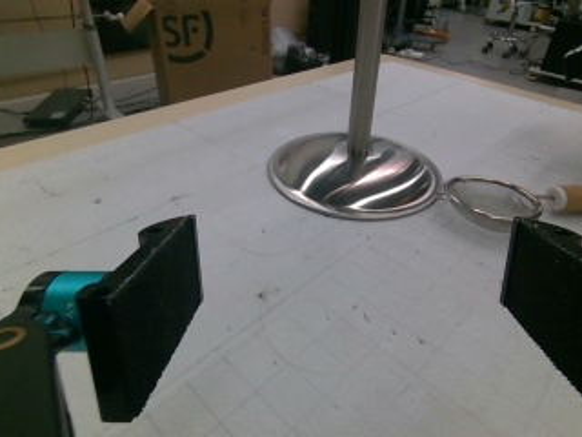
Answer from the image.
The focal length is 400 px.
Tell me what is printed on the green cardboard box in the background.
The cardboard box is brown, not green, and it has the letters SF printed on it.
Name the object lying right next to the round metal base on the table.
A small mesh strainer.
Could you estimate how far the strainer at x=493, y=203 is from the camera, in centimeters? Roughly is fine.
Close to 30 centimetres.
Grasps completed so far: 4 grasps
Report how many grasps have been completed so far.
4 grasps.
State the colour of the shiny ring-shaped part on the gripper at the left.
It is teal blue.
